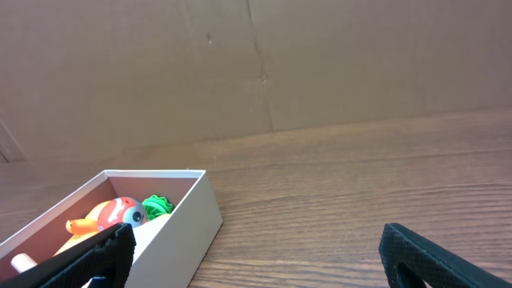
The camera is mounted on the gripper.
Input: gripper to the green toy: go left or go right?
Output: left
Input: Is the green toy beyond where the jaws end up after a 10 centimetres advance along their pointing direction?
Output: yes
